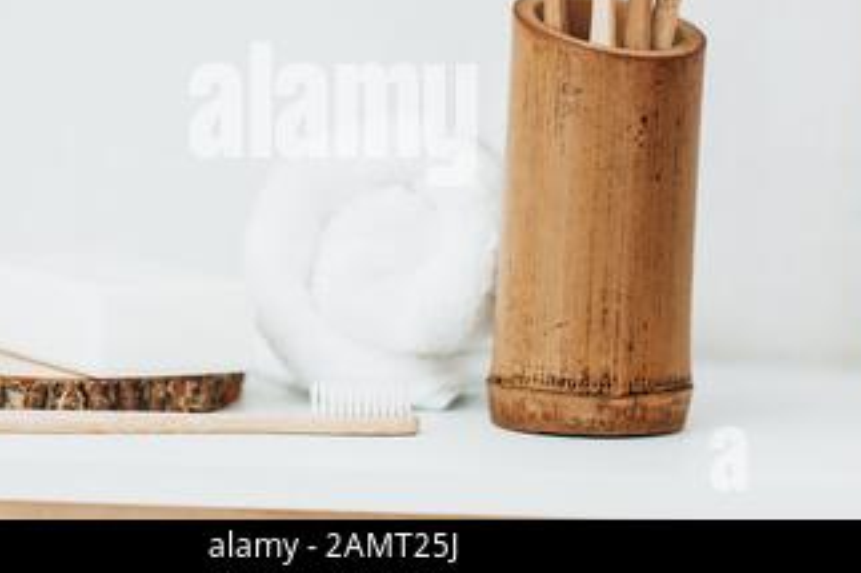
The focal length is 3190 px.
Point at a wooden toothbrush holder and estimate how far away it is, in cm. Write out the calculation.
Location: (595, 230)
Endpoints: (590, 1), (590, 433)
Apparent span = 433 - 1 = 432 px
Actual span ≈ 13.7 cm
Depth = focal length * actual span / apparent span = 3190 * 13.7 / 432 = 101.2 cm
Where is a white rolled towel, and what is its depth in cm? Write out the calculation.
Location: (377, 273)
Endpoints: (246, 241), (491, 299)
Apparent span = sqrt((491 - 246)^2 + (299 - 241)^2) = 252 px
Actual span ≈ 8.6 cm
Depth = focal length * actual span / apparent span = 3190 * 8.6 / 252 = 108.9 cm
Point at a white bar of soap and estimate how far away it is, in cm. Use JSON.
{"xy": [107, 315], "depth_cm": 105.2}
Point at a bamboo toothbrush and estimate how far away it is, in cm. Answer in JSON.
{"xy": [142, 422], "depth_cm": 102.6}
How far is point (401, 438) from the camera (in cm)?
102.2
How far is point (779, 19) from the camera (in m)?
1.209
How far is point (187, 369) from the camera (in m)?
1.065
